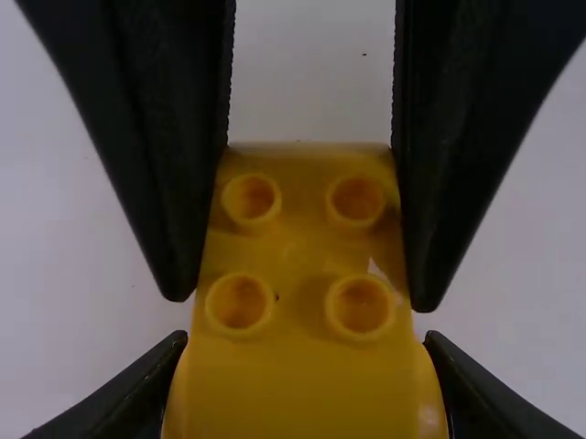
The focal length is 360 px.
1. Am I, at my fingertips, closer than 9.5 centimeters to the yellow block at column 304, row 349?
yes
